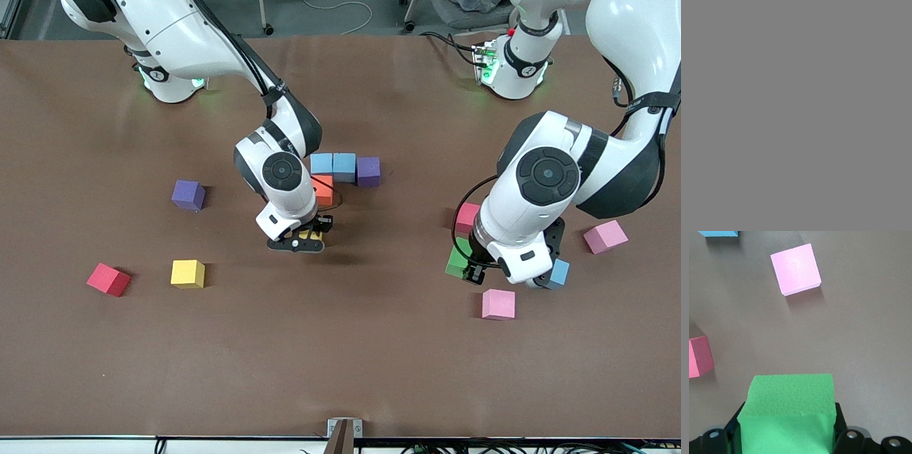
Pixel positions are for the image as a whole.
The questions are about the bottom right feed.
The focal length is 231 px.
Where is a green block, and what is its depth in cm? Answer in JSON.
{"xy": [789, 413], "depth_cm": 12.5}
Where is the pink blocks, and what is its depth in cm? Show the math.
Pixel: (795, 268)
Opposite edges: (790, 249), (802, 291)
Span in pixels = √((802 - 790)² + (291 - 249)²) = 44 px
Actual span ≈ 6.4 cm
Distance from the camera = focal length × actual span / span in pixels = 231 × 6.4 / 44 = 33.6 cm
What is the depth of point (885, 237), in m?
0.396
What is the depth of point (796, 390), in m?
0.149
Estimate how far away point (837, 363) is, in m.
0.420
